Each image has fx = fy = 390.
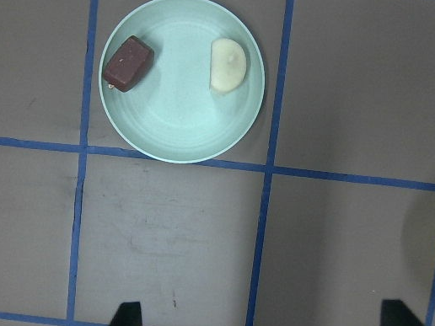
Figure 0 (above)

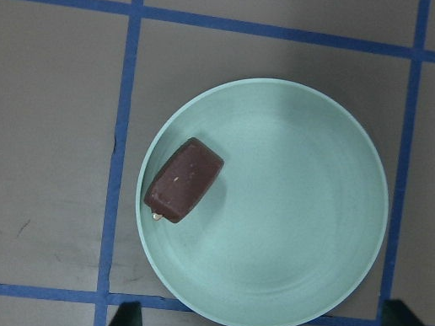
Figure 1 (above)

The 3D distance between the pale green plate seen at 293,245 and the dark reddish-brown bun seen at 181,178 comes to five inches.
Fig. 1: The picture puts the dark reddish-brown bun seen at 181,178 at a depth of eleven inches.
